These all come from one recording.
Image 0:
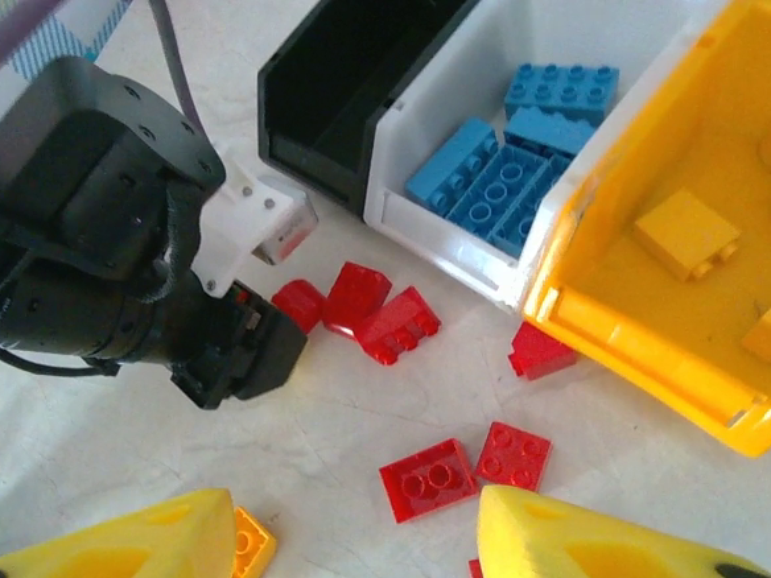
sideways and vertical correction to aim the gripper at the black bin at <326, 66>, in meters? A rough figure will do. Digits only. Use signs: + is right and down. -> [-0.02, -0.07]
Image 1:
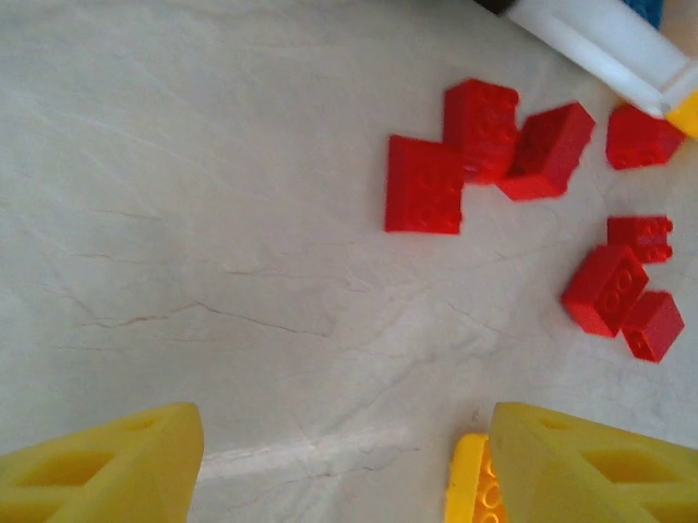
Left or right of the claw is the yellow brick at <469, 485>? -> right
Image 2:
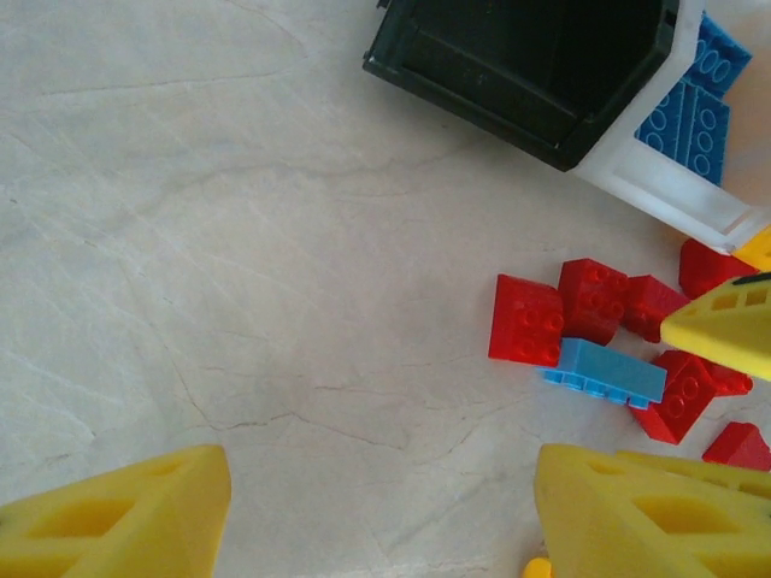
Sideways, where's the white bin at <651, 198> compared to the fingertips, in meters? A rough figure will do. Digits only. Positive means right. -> 0.15
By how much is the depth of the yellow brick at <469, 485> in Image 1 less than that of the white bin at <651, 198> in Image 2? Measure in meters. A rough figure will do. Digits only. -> 0.04
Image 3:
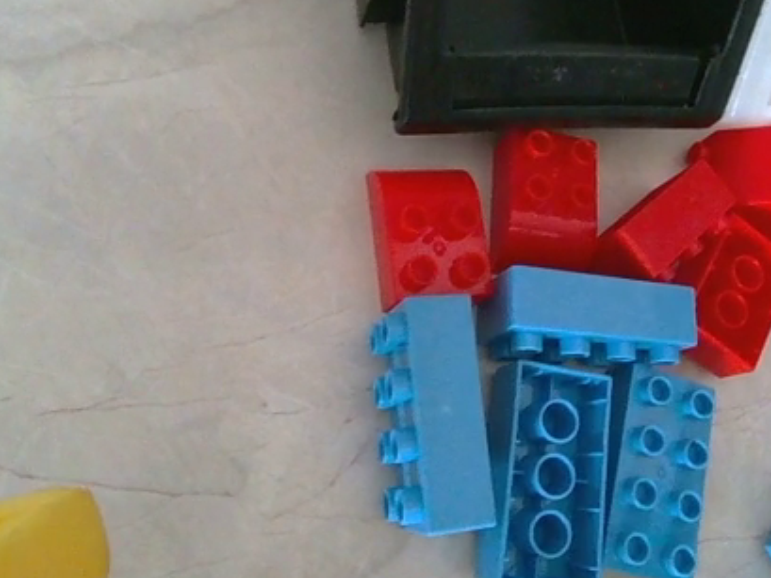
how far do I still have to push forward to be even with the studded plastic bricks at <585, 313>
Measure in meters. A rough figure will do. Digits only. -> 0.12
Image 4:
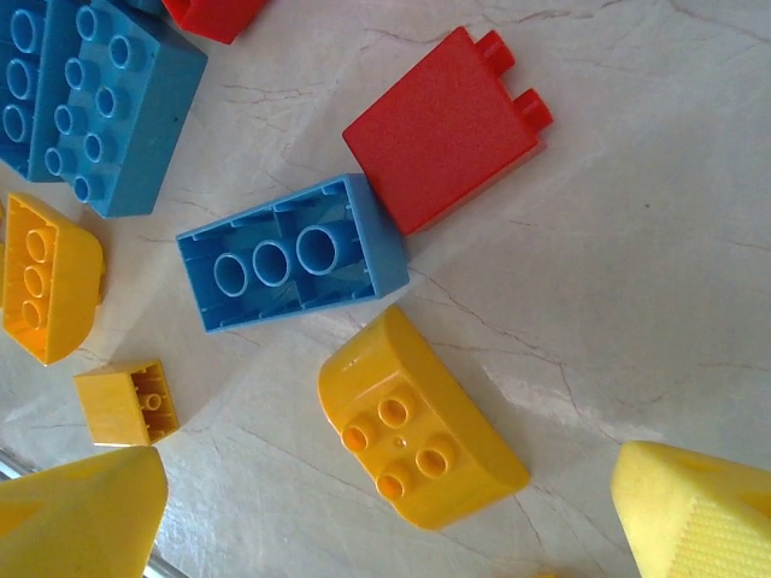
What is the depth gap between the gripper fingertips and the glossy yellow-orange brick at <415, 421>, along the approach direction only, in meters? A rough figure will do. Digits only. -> 0.03
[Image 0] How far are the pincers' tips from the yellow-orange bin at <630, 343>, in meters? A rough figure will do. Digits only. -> 0.20
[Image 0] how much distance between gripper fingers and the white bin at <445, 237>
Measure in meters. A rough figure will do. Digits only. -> 0.23
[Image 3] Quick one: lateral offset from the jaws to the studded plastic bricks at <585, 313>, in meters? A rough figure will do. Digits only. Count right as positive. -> 0.03
